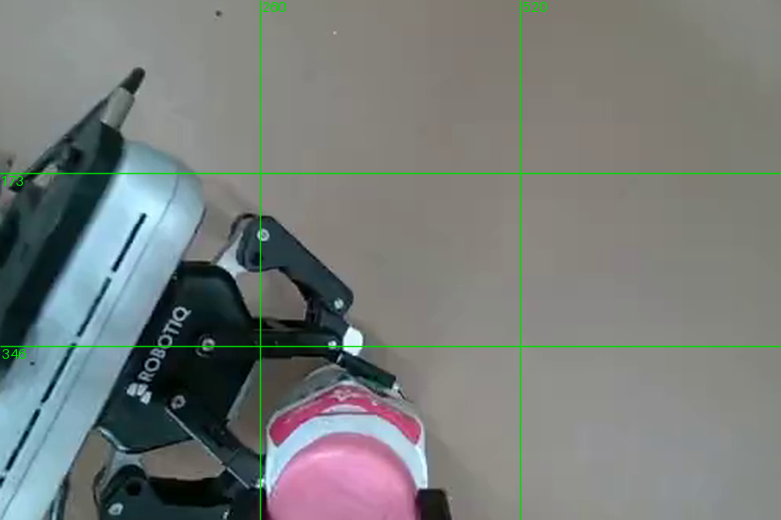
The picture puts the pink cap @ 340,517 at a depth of 0.14m.
